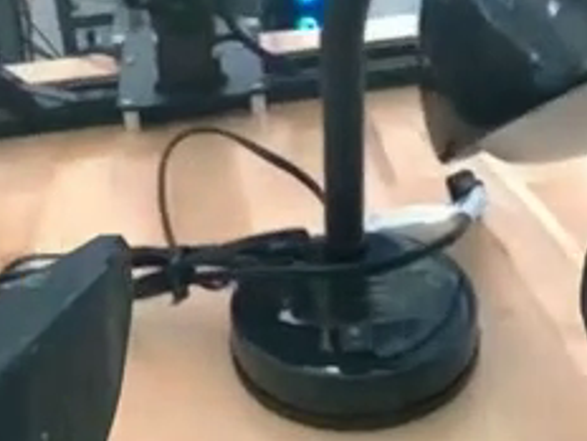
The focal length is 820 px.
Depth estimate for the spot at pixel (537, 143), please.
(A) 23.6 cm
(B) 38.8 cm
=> (A)
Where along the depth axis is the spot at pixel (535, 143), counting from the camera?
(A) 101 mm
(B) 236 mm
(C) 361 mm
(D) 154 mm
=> (B)
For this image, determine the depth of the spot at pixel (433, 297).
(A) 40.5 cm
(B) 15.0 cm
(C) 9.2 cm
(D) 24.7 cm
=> (A)
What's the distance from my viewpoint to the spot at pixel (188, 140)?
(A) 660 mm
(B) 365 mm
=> (A)
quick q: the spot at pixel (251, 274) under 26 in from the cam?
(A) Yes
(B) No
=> (A)
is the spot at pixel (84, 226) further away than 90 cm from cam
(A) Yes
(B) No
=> (B)
